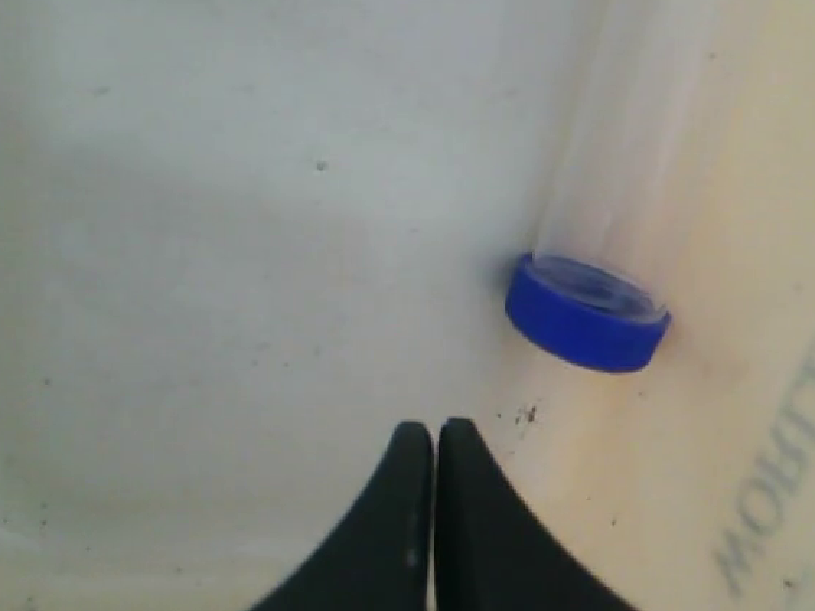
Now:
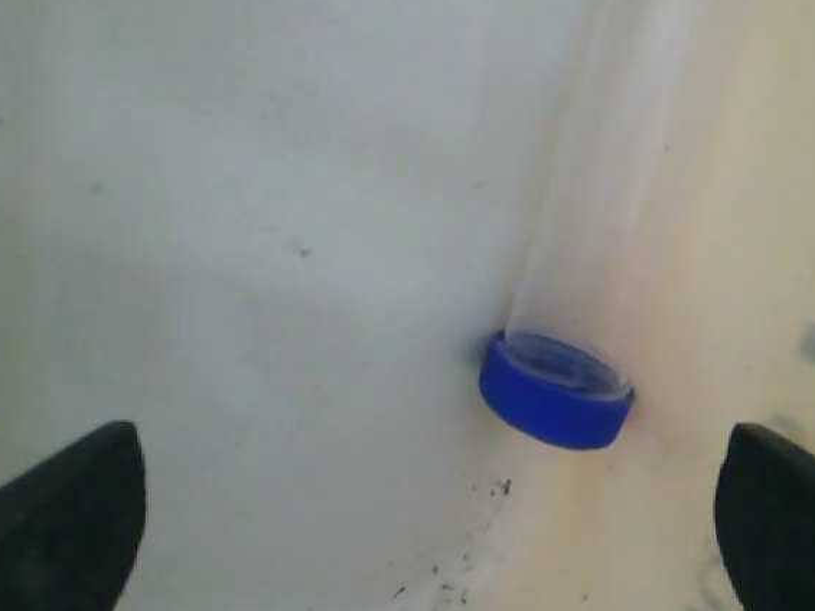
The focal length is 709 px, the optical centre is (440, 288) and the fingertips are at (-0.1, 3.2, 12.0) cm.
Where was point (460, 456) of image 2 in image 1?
[485, 381]
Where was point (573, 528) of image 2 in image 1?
[601, 454]
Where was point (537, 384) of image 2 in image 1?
[568, 304]
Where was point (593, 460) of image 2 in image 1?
[624, 385]
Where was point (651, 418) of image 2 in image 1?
[687, 342]
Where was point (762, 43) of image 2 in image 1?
out of view
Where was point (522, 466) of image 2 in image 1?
[550, 390]
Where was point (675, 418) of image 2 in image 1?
[714, 341]
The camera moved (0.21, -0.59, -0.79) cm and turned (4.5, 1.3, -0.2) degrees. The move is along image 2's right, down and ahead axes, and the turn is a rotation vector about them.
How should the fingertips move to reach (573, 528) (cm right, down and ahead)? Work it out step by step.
Match in image 1: (601, 454)
Lens distortion: small
With the camera's turn undone = (601, 454) rotated by (-4.5, -1.3, 0.2) degrees = (587, 514)
Disparity in x = 587 - 573 = 14 px
Pixels from centre = 587 - 440 = 147 px
Depth = (focal length * move right - pixels from centre * move ahead) / disparity = (709 * 0.21 - 147 * (-0.79)) / 14 = (148.89 - (-116.13)) / 14 = 265.02 / 14 = 18.9 cm
Right of the camera = (x - centre x) * depth / focal length = (573 - 440) * 18.9 / 709 = 3.5 cm
Down from the camera = (y - centre y) * depth / focal length = (528 - 288) * 18.9 / 709 = 6.4 cm
From the fingertips = (right, down, depth) - fingertips = (3.5, 6.4, 18.9) - (-0.1, 3.2, 12.0) = (3.6, 3.2, 6.9) cm
If I closed now, would that point be between the fingertips? no
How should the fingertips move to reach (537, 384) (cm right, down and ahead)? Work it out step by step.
Match in image 1: (568, 304)
Lens distortion: small
With the camera's turn undone = (568, 304) rotated by (-4.5, -1.3, 0.2) degrees = (552, 360)
Disparity in y = 360 - 384 = -24 px
Pixels from centre = 360 - 288 = 72 px
Depth = (focal length * move down - pixels from centre * move ahead) / disparity = (709 * (-0.59) - 72 * (-0.79)) / (-24) = (-418.31 - (-56.88)) / (-24) = -361.43 / (-24) = 15.1 cm
Right of the camera = (x - centre x) * depth / focal length = (537 - 440) * 15.1 / 709 = 2.1 cm
Down from the camera = (y - centre y) * depth / focal length = (384 - 288) * 15.1 / 709 = 2.0 cm
From the fingertips = (right, down, depth) - fingertips = (2.1, 2.0, 15.1) - (-0.1, 3.2, 12.0) = (2.2, -1.2, 3.1) cm
If I closed now, would that point be between the fingertips? no
